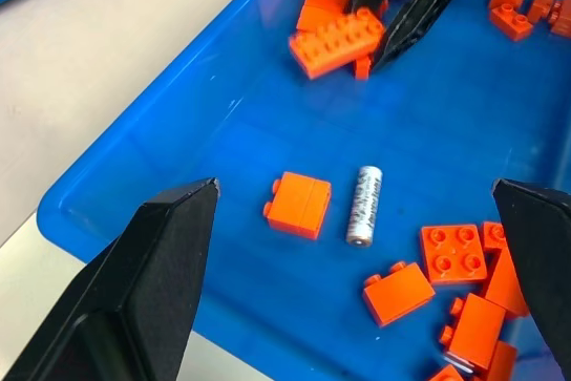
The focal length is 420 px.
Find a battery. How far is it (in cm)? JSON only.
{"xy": [362, 205], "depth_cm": 22.3}
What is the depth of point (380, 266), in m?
0.22
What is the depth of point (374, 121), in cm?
26.6
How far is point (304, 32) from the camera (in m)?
0.28
